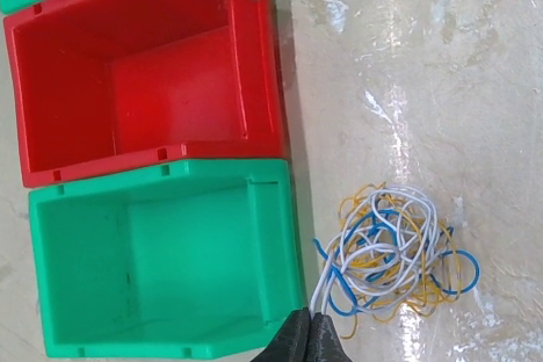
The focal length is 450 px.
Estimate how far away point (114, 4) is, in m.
0.29
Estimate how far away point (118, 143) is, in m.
0.38
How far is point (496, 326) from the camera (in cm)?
28.8
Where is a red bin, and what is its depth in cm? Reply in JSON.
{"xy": [144, 66], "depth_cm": 36.3}
